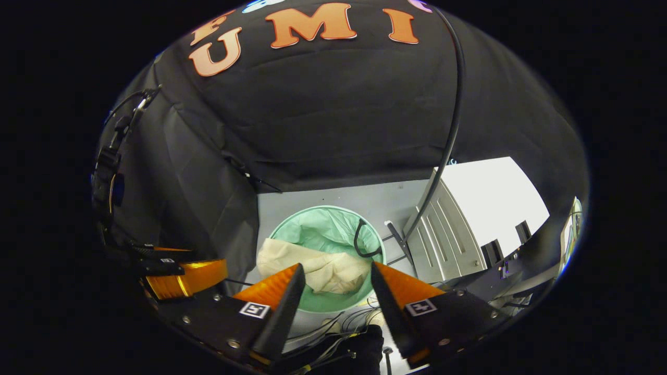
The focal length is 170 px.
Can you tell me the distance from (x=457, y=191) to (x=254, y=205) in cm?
121.2

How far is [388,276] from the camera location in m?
0.12

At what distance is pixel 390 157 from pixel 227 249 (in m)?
1.20

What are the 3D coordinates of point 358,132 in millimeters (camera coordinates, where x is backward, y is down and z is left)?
(-804, -344, -124)

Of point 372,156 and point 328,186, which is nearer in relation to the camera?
point 372,156

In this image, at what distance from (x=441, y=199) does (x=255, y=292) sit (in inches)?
22.80

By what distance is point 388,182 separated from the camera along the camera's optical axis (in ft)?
3.81

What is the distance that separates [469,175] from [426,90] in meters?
0.51

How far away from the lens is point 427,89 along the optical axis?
56.5 cm

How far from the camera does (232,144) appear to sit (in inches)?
31.60

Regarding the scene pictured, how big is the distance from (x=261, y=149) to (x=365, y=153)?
60.2 centimetres

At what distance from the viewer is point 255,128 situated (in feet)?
2.45

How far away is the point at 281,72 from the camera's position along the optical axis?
1.661 feet

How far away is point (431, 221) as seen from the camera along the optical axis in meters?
0.57

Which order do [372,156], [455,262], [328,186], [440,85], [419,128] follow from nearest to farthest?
[455,262] → [440,85] → [419,128] → [372,156] → [328,186]

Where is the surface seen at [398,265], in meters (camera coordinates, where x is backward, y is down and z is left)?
(-0.829, 0.491, -0.376)

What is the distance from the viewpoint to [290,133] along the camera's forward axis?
793 millimetres

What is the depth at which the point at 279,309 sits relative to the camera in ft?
0.23

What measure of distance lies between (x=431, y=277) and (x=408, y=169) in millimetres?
779

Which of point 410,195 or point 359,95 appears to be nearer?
point 359,95

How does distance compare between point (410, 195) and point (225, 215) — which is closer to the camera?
point (225, 215)

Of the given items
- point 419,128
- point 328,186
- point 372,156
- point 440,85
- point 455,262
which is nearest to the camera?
point 455,262

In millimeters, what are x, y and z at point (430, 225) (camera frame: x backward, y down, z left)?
(-589, 160, -393)
